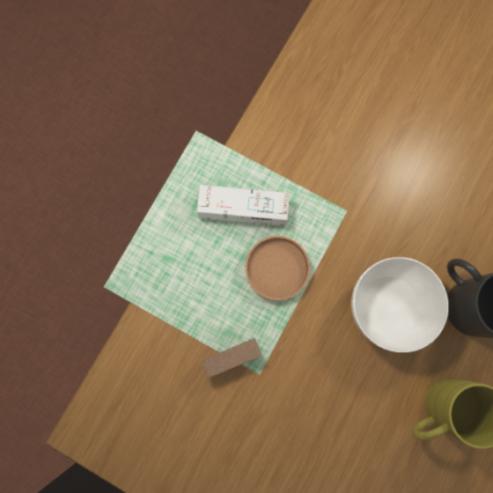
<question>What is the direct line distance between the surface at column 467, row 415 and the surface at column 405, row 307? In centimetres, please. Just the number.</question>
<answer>17</answer>
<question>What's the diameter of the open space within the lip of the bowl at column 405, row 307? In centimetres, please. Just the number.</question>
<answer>12</answer>
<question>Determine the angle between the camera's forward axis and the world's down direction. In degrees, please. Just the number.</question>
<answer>9</answer>
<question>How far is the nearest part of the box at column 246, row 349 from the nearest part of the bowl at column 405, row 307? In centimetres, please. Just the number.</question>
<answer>13</answer>
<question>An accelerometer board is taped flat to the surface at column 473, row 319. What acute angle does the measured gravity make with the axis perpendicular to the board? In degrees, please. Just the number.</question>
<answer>90</answer>
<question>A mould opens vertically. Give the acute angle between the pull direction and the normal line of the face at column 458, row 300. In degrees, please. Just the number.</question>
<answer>89</answer>
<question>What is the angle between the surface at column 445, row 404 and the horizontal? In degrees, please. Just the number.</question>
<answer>90</answer>
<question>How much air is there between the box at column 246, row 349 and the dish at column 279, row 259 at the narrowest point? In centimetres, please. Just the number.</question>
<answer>6</answer>
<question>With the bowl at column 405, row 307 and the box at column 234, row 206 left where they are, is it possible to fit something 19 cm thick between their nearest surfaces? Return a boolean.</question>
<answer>false</answer>
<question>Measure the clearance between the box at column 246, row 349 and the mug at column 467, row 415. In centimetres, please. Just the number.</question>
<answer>22</answer>
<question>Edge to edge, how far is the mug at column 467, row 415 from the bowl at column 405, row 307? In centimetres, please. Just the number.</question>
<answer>6</answer>
